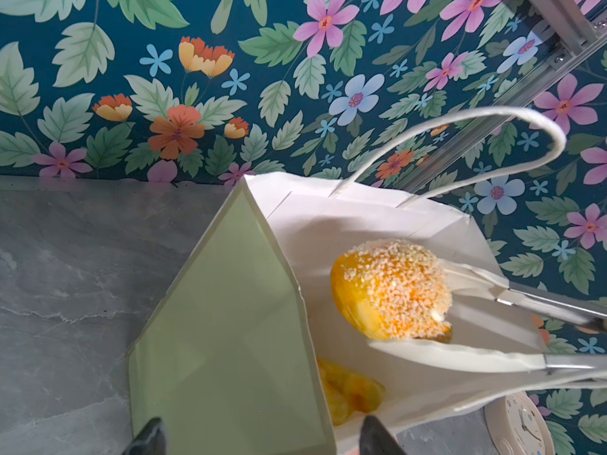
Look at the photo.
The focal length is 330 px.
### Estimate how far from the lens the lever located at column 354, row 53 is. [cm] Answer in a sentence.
This photo doesn't show any lever.

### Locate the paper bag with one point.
column 350, row 223

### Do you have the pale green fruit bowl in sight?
no

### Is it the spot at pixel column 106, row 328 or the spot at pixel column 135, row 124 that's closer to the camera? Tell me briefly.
the spot at pixel column 106, row 328

